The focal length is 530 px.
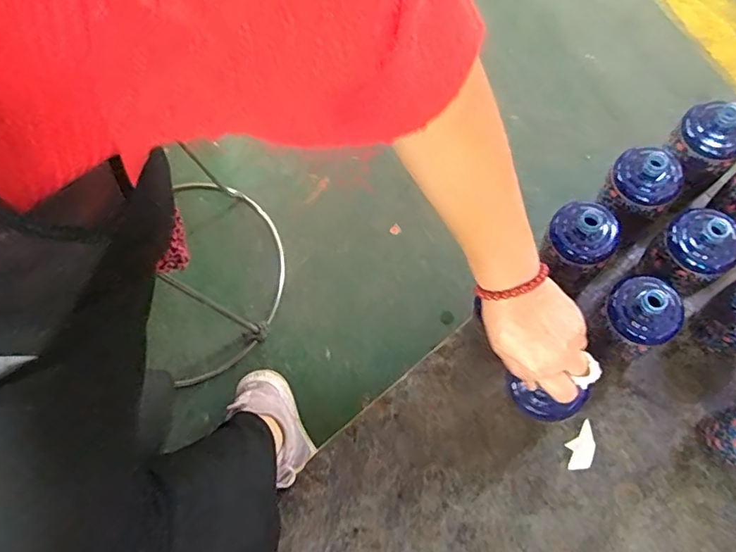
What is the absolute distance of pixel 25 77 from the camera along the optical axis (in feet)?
0.517

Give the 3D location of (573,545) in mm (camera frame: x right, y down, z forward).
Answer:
(258, 338, 654)

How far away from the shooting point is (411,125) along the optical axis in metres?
0.313

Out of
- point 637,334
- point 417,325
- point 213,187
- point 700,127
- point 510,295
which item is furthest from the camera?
point 213,187

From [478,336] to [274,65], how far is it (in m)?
0.600

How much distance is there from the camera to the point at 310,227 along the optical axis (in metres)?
0.954

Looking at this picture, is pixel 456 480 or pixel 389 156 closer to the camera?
pixel 456 480

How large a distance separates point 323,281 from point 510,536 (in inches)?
19.26

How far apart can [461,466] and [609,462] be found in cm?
19.1

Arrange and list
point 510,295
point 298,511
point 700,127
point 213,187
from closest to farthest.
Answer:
point 510,295, point 700,127, point 298,511, point 213,187

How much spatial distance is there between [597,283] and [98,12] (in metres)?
0.762

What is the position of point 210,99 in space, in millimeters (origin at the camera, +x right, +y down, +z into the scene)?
(-60, -67, 205)

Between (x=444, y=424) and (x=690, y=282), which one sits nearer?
(x=690, y=282)

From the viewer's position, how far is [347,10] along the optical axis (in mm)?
223

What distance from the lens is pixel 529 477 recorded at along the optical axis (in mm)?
681

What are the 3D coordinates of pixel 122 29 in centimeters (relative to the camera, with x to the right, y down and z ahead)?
(-7.2, -7.2, 15.7)

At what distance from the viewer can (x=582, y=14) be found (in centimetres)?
99.5

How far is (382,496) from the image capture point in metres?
0.715

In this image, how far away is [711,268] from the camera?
0.582 meters

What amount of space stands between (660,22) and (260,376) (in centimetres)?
96.2

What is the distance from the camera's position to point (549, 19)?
3.271ft

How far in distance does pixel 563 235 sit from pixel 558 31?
0.570 meters

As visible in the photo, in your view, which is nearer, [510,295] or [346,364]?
[510,295]
